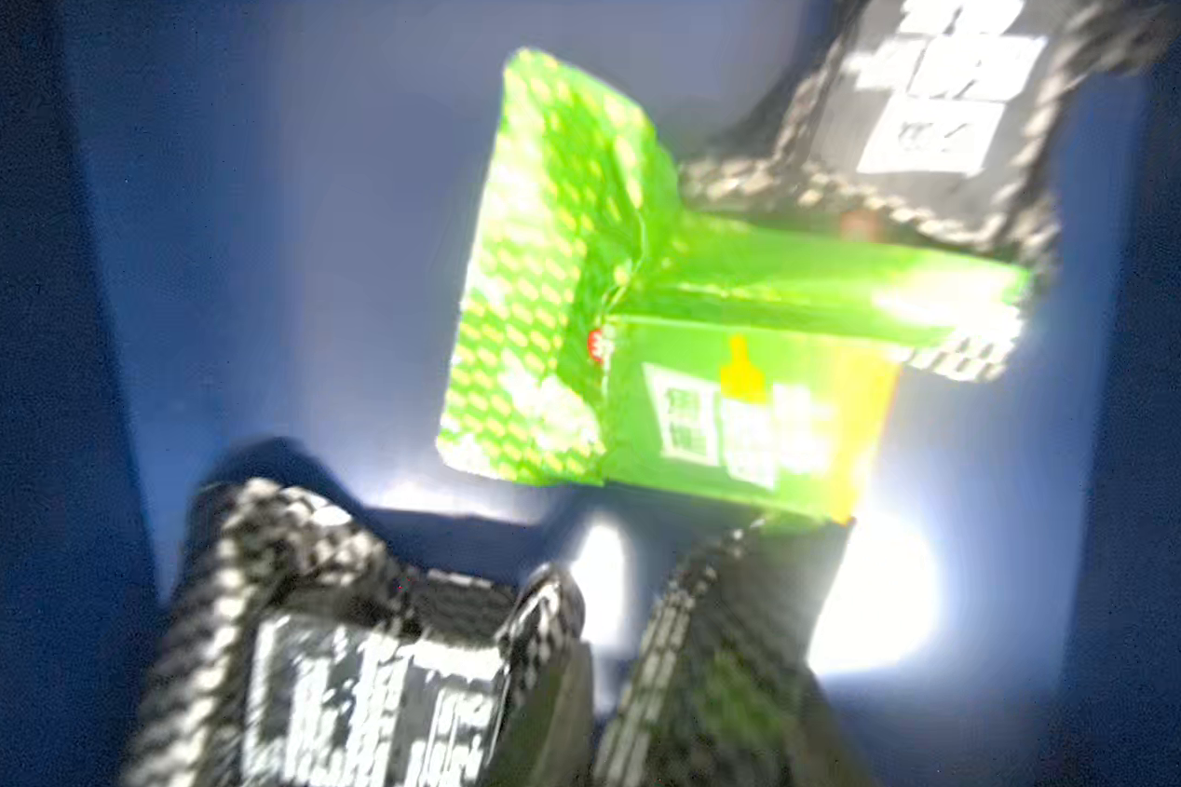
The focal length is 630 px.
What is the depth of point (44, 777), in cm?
10.0
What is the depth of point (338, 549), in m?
0.12
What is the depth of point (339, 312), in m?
0.11
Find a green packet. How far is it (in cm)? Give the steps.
Pixel: (682, 350)
Edge pixels: (470, 256), (1000, 357)
Span in pixels = sqrt((1000 - 470)^2 + (357 - 256)^2) = 540 px
Actual span: about 8.9 cm
Distance from the camera = focal length * actual span / span in pixels = 630 * 8.9 / 540 = 10.4 cm
